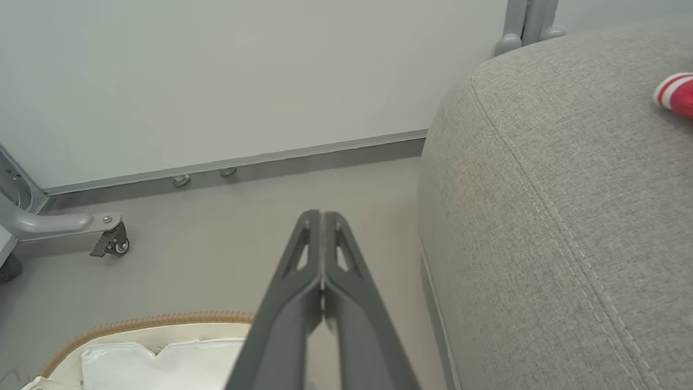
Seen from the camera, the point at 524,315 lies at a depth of 22.9 cm.
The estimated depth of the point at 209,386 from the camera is 43.7 cm.
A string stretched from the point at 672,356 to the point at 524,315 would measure 7.0 cm.
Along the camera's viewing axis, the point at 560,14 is 59.5 cm out.
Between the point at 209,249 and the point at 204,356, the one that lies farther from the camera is the point at 209,249.
